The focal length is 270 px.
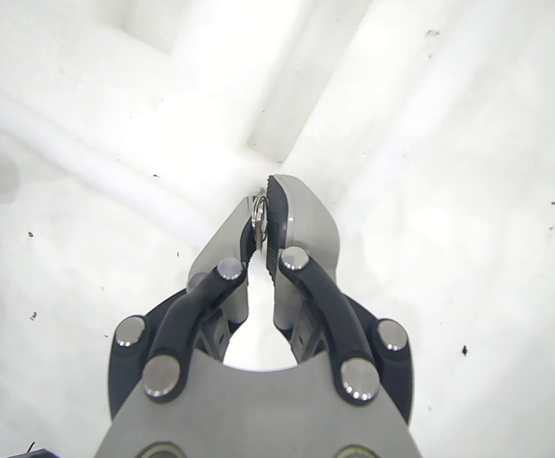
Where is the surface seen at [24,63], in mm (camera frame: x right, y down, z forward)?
(-148, -95, 129)

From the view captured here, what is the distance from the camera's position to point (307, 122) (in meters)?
0.132

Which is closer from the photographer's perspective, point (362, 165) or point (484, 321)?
point (362, 165)

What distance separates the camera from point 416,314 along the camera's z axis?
0.188 meters

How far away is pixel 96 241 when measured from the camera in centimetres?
20.1

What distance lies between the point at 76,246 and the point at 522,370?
35.3 cm

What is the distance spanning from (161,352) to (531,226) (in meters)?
0.211

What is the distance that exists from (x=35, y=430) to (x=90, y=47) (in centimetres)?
42.2

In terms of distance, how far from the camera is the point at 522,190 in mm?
152

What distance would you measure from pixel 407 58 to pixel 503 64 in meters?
0.065

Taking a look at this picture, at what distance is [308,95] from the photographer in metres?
0.127

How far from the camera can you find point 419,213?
0.165m

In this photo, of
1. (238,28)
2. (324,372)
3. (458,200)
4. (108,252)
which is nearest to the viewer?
(324,372)

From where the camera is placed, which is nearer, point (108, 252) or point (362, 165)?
point (362, 165)

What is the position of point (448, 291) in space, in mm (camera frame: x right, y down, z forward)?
(113, 42, 180)

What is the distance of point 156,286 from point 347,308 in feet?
0.582

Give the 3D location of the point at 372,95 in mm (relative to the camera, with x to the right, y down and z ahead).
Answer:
(46, -66, 124)

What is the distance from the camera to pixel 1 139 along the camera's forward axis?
18.2 centimetres

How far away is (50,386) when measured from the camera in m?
0.265

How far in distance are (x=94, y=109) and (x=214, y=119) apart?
0.234 feet

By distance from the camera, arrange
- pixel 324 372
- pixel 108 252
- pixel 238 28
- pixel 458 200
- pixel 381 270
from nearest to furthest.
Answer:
1. pixel 324 372
2. pixel 238 28
3. pixel 458 200
4. pixel 381 270
5. pixel 108 252

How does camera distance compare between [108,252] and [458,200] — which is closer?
[458,200]

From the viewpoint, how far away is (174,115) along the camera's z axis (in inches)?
5.18
